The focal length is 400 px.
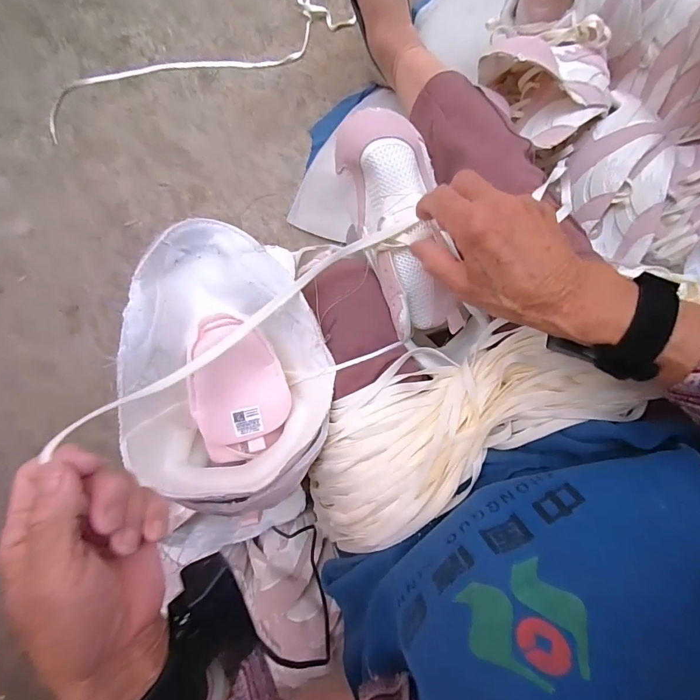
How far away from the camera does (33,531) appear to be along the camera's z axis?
0.644 feet

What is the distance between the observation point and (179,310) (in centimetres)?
32.9

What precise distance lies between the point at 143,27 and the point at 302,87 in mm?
322

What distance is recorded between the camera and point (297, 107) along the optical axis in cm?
69.9

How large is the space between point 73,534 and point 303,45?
2.559 ft

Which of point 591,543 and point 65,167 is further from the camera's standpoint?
point 65,167

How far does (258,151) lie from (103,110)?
329 mm

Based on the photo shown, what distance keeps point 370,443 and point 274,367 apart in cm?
11.2

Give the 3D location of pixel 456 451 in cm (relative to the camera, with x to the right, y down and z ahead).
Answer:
(9.1, 8.5, 34.4)

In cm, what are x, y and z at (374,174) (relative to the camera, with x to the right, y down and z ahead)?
(2.1, -15.2, 34.3)

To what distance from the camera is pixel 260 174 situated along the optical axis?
0.72m

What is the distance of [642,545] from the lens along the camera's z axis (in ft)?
0.73

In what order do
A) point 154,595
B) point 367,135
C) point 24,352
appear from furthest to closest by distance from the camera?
1. point 24,352
2. point 367,135
3. point 154,595

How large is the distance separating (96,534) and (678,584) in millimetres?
296

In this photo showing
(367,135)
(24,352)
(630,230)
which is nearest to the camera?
(367,135)

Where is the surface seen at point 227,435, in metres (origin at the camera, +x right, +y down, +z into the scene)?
(-0.114, 0.079, 0.382)

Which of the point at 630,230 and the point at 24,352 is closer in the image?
the point at 630,230

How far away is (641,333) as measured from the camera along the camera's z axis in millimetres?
233

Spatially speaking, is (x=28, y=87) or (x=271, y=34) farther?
(x=28, y=87)

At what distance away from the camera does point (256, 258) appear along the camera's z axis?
0.32 meters

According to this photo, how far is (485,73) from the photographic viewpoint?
0.47m

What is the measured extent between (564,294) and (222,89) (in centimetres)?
73.6

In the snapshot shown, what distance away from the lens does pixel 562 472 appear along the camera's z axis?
0.929ft
